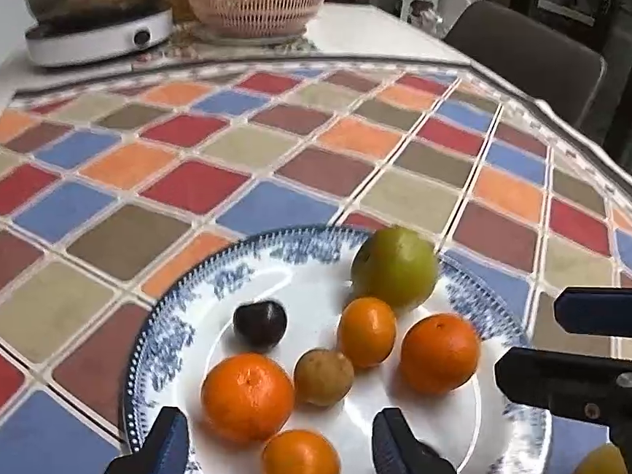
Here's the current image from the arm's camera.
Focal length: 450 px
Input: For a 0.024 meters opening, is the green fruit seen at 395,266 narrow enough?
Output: no
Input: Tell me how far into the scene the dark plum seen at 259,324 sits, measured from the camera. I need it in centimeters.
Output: Maybe 22 centimeters.
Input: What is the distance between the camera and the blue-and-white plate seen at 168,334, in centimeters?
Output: About 23 centimeters.
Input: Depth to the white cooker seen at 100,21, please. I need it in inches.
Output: It's roughly 21 inches from the lens.
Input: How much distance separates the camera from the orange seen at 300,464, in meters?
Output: Roughly 0.16 meters from the viewpoint.
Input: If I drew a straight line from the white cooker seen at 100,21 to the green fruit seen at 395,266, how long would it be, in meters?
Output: It comes to 0.60 meters.
